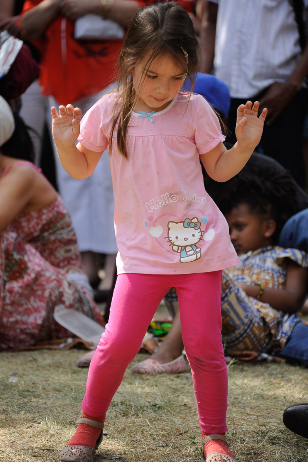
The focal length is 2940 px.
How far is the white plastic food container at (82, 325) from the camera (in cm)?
826.7
